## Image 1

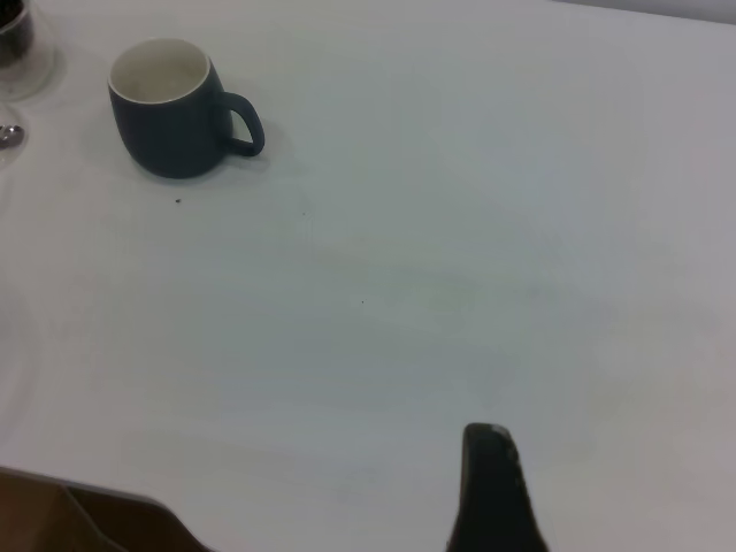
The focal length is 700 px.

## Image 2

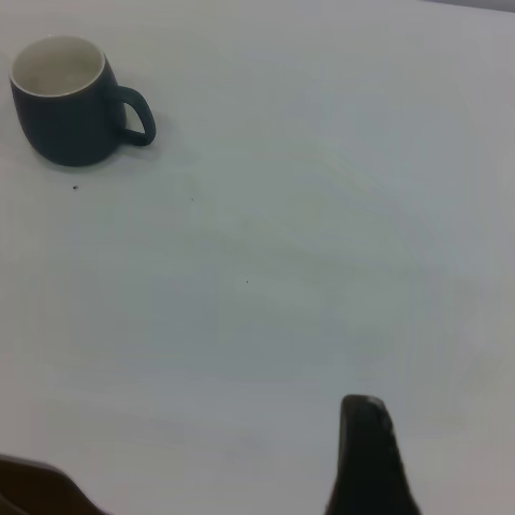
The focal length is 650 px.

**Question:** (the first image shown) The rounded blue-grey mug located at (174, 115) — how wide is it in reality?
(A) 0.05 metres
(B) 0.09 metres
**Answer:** (B) 0.09 metres

